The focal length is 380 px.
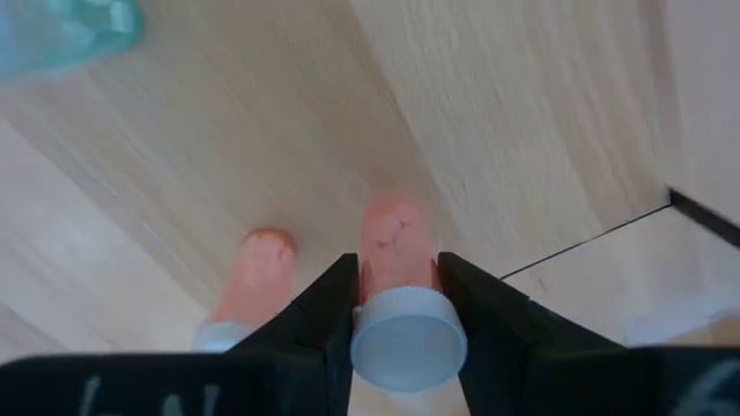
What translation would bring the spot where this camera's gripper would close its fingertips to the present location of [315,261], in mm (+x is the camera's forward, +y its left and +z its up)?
(53, 34, -6)

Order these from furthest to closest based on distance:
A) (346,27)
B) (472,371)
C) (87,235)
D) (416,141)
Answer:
(87,235), (416,141), (346,27), (472,371)

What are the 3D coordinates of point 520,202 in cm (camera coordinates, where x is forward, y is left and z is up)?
(15.6, -6.4, 0.1)

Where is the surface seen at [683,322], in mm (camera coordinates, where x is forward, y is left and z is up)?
(264, -225, -83)

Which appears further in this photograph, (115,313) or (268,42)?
(115,313)

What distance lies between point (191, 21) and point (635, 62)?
15.0cm

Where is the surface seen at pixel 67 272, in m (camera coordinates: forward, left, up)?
(0.211, 0.171, -0.038)

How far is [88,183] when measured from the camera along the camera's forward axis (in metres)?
0.186

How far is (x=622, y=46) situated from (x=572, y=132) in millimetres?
32

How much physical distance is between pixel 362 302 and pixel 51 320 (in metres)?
0.244

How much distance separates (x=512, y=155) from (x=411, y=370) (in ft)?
0.320

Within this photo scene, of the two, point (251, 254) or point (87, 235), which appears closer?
point (251, 254)

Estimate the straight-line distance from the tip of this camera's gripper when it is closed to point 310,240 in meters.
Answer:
0.060

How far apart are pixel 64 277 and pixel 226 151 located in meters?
0.156

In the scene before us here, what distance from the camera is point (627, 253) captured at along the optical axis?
0.754 ft

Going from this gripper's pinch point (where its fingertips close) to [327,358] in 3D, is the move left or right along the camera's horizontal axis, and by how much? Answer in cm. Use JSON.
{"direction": "left", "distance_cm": 1.7}

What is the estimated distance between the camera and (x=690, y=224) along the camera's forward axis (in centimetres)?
22.3

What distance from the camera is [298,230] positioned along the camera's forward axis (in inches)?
6.09

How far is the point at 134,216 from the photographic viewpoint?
0.196 meters

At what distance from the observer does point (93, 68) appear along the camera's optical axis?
0.394 feet

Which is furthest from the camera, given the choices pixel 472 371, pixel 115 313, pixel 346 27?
pixel 115 313

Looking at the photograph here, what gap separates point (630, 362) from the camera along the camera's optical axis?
0.041m

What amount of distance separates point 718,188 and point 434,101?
0.638 feet

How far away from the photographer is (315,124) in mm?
134

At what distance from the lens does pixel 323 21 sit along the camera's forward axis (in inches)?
4.65

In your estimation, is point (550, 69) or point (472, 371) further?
point (550, 69)

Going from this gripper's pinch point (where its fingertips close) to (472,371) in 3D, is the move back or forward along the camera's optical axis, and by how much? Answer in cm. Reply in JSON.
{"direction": "back", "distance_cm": 2.3}
